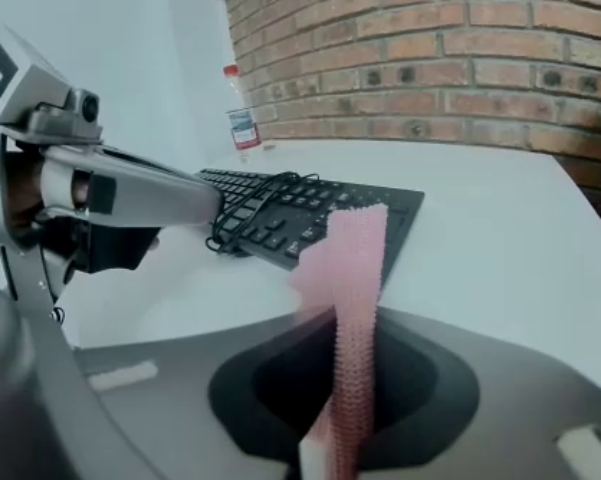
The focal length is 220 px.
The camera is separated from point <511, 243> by 13 cm.
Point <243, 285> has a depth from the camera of 19 cm.
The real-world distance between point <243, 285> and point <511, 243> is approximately 23 cm.
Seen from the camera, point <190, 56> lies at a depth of 54 cm.
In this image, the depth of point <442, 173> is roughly 26 cm.
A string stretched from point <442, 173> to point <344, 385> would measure 29 cm.
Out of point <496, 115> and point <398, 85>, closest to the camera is point <496, 115>.
